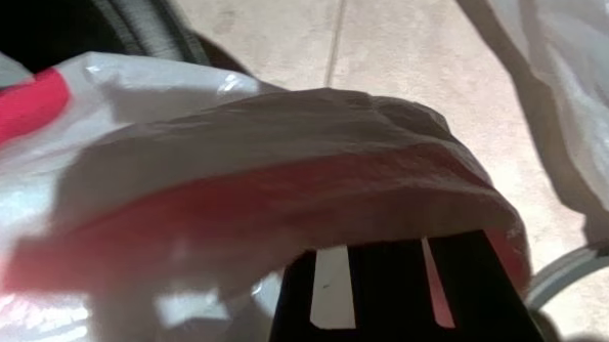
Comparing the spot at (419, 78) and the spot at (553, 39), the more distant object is the spot at (419, 78).
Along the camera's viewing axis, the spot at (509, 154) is 39.7 cm out.
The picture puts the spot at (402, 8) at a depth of 41.3 cm.
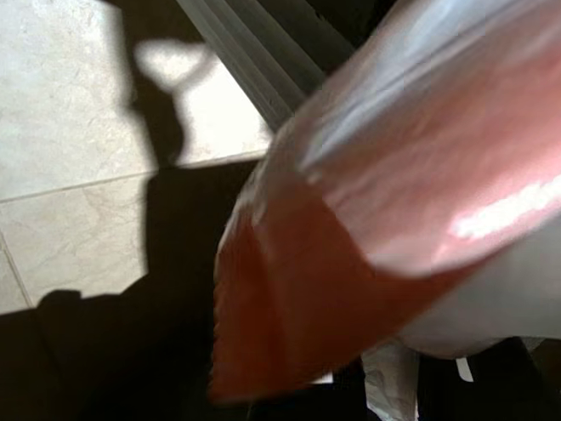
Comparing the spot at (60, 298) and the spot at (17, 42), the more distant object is the spot at (60, 298).
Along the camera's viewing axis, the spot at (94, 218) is 45.0 cm out.
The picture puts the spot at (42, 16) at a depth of 34.3 cm.
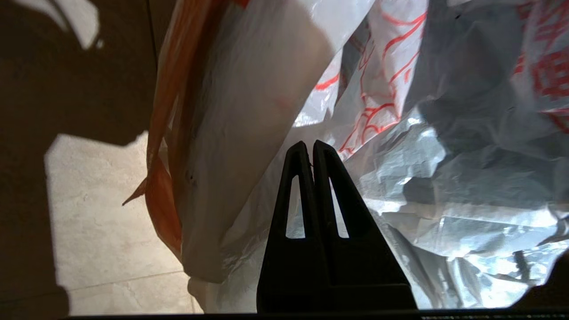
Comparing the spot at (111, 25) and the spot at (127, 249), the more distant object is the spot at (127, 249).
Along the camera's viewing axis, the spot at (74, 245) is 39.5 cm out.
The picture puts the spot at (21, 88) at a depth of 30.6 cm.
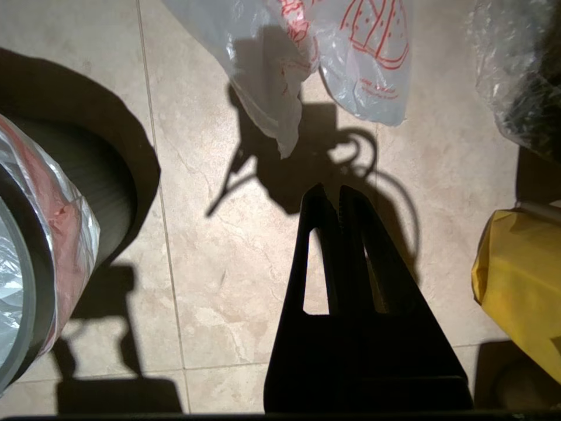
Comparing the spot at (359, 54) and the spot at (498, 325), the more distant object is the spot at (498, 325).
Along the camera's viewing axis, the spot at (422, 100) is 50.8 cm out.
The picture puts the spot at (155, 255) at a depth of 55.4 cm.
